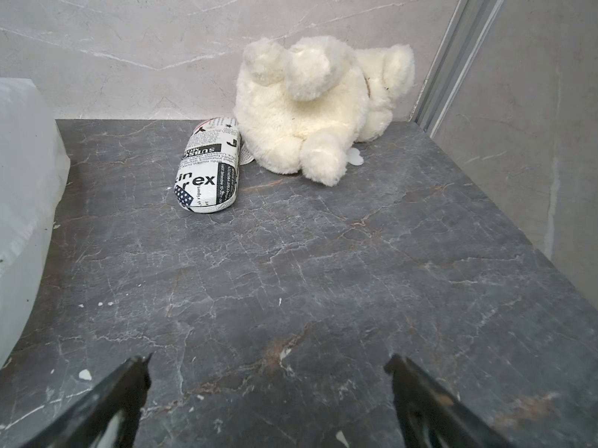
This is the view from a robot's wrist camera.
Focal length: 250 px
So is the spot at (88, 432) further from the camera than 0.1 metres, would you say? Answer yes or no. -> No.
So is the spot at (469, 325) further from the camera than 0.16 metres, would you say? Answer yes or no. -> Yes.
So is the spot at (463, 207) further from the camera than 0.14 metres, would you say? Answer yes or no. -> Yes.
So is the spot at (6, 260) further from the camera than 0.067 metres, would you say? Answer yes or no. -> Yes.
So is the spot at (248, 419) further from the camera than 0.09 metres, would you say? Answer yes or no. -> Yes.
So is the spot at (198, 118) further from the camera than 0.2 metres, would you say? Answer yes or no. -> Yes.
